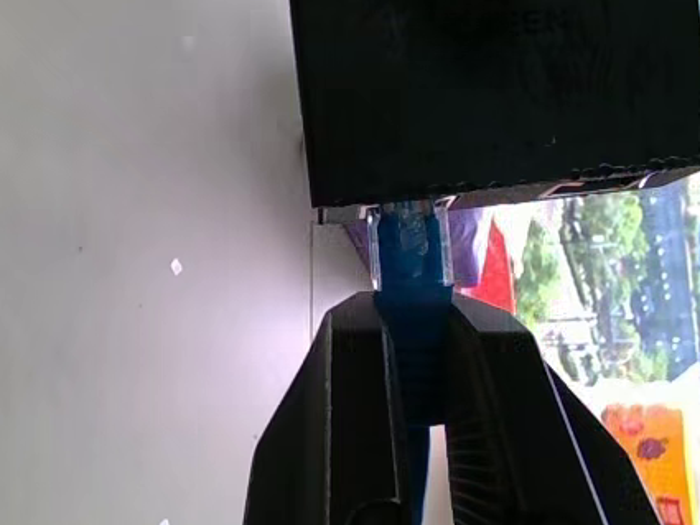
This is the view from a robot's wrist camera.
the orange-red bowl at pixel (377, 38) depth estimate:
Not in frame.
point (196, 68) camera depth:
27cm.
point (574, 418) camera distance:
7cm.
